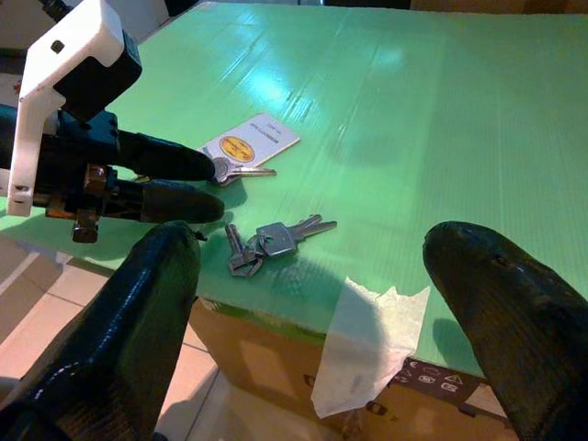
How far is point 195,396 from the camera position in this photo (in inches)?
29.72

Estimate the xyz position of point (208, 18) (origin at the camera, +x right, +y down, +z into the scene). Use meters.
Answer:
(-0.123, -0.272, 0.494)

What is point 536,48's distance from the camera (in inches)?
14.23

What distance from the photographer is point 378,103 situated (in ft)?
1.05

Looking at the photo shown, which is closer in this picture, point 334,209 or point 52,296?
point 334,209

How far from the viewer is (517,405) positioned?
0.230 feet

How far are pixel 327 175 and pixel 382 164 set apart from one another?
0.135 feet

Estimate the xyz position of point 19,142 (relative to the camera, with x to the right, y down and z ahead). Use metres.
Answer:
(-0.118, -0.033, 0.154)

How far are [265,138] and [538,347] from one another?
259 mm

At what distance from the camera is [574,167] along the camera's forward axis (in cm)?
24.9

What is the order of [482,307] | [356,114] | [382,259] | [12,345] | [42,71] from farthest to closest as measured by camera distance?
[12,345] → [356,114] → [382,259] → [42,71] → [482,307]

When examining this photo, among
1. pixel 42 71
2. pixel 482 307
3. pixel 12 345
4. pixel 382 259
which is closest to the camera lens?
pixel 482 307

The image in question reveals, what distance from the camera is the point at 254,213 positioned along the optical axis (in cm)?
24.5

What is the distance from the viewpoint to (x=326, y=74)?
362 mm

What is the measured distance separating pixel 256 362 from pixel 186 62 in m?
0.39

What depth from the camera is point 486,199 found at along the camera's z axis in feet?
0.78

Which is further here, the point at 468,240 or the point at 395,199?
the point at 395,199

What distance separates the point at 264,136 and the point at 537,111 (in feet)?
0.72

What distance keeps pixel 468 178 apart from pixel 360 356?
0.480 feet

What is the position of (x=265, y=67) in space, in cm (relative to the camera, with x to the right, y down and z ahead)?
(-3.4, -15.9, 38.4)

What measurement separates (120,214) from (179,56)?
291mm

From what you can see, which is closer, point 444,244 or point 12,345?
point 444,244

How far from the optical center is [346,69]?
1.199 ft
